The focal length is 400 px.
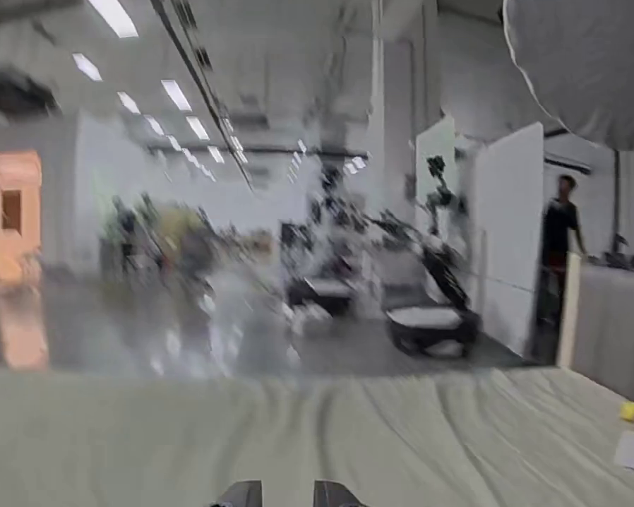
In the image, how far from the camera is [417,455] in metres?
0.661

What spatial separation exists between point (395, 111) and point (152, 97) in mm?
4351

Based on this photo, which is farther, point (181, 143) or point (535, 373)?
point (181, 143)

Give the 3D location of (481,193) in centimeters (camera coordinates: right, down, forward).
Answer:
(159.1, -61.0, 371.9)

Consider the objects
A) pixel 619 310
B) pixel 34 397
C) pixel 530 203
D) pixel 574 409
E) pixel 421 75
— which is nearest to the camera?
pixel 34 397

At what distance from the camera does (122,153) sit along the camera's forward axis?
669.2cm

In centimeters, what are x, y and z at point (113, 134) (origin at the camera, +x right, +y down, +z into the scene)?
(-365.8, -229.0, 660.6)

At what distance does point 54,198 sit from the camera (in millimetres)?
6106

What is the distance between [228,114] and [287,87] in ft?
3.918

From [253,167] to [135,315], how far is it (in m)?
3.957

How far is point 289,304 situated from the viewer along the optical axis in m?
4.182

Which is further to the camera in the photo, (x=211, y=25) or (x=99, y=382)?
(x=211, y=25)

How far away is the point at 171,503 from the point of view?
0.479 metres

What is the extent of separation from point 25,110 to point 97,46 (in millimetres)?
1735

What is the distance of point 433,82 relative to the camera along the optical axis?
614.6cm

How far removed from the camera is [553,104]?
47.09 inches

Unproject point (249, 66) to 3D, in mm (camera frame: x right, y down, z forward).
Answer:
(-1199, -3557, 7046)

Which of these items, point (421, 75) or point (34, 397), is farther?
point (421, 75)

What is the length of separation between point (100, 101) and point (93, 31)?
53.85 inches

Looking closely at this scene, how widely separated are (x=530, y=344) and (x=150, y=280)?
191.05 inches

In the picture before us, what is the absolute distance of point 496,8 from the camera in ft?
18.978

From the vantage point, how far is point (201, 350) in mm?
2989

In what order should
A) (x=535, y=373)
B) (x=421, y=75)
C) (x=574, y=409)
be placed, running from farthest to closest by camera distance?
(x=421, y=75) > (x=535, y=373) > (x=574, y=409)
